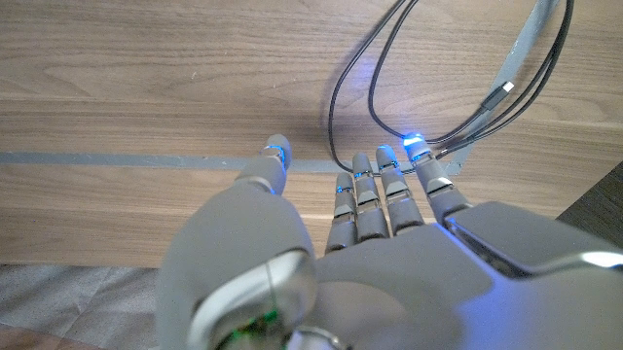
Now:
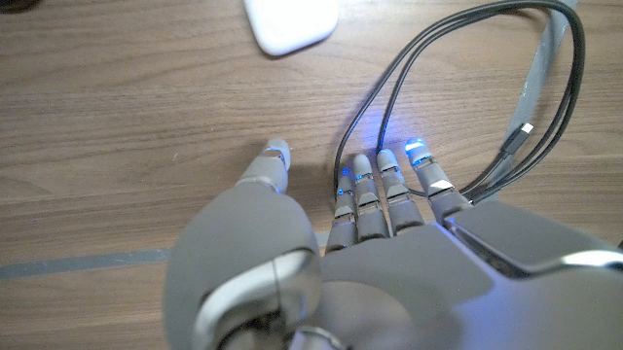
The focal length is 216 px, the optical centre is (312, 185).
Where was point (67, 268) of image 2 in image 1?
[106, 163]
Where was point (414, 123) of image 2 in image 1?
[405, 70]
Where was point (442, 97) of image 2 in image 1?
[435, 47]
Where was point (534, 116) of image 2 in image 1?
[518, 75]
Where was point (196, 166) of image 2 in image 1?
[211, 86]
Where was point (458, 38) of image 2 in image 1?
out of view
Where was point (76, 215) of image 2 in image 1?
[112, 118]
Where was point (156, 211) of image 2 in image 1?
[177, 123]
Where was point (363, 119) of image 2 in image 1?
[360, 59]
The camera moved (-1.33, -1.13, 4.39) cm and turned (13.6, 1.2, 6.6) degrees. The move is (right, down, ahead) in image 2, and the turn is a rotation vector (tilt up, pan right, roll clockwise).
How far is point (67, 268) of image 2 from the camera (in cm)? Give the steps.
Match in image 1: (106, 163)
Lens distortion: small, but non-square pixels can throw off triangulation
Depth: about 23.8 cm
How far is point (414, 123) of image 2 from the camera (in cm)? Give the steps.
Match in image 1: (405, 70)
Lens distortion: small, but non-square pixels can throw off triangulation
Depth: about 19.7 cm
